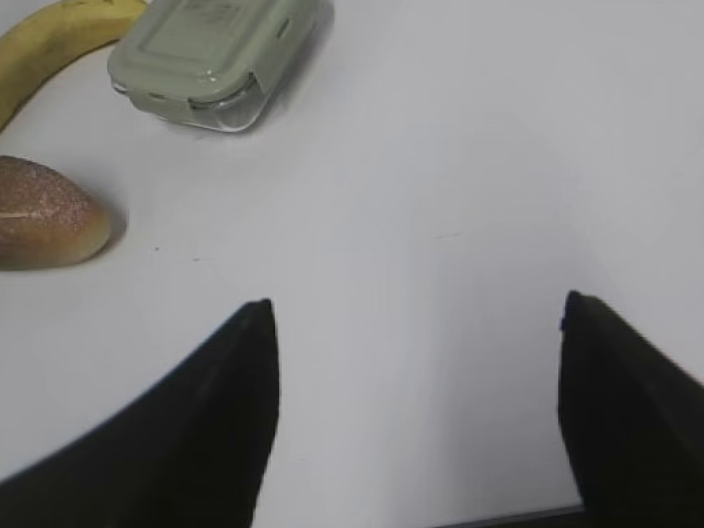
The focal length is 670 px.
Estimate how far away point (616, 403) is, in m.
0.092
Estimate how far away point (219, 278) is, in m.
0.398
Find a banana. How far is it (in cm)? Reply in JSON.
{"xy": [43, 47], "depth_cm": 50.2}
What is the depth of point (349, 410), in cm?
34.4
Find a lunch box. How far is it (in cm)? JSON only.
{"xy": [217, 32], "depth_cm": 42.9}
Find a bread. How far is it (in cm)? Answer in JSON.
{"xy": [35, 216], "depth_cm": 38.0}
